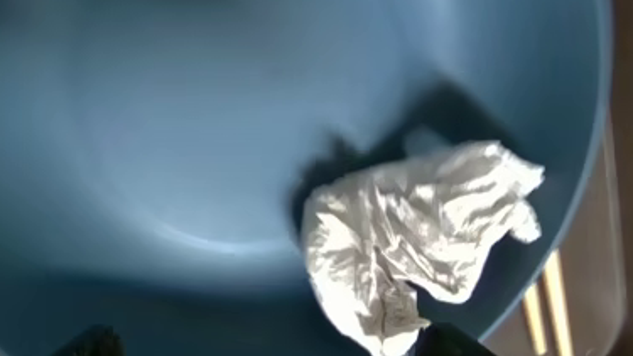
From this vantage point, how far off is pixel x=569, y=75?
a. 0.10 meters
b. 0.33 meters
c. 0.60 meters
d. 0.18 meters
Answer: d
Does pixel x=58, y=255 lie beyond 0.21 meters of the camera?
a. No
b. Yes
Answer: a
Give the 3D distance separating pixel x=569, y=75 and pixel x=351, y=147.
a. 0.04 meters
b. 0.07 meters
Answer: b
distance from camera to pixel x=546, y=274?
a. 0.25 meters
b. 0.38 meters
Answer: a
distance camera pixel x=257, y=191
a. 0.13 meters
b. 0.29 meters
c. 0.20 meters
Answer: c
